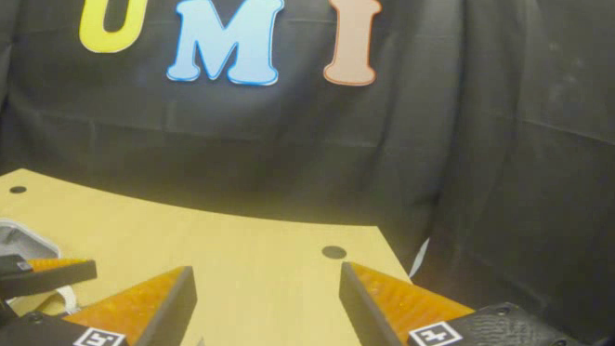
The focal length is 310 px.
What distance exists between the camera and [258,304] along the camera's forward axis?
431 millimetres

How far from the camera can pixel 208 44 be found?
0.695 meters

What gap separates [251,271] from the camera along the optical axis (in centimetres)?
51.2

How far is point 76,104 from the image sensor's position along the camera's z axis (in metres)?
0.713

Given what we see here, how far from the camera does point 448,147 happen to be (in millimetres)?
768

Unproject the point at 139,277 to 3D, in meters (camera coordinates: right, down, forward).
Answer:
(-0.273, 0.215, 0.418)

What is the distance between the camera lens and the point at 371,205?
2.725ft

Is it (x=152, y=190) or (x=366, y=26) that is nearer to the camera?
(x=366, y=26)

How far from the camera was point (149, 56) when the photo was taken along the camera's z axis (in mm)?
693

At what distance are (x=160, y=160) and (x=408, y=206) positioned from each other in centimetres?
73.3

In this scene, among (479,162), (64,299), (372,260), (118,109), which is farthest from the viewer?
(118,109)

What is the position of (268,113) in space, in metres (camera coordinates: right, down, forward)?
(-0.099, -0.174, 0.753)

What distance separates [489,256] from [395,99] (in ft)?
1.723

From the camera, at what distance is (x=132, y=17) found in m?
0.655

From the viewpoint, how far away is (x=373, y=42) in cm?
71.4

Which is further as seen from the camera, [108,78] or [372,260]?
[108,78]

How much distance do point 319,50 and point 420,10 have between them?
338 mm

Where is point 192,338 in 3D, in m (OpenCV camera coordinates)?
(-0.145, 0.269, 0.330)

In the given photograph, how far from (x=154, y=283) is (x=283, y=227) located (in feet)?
1.896

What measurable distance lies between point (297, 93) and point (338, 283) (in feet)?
1.719

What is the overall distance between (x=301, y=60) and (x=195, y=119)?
33.8 cm

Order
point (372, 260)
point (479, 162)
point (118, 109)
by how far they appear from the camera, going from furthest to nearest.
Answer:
point (118, 109)
point (479, 162)
point (372, 260)
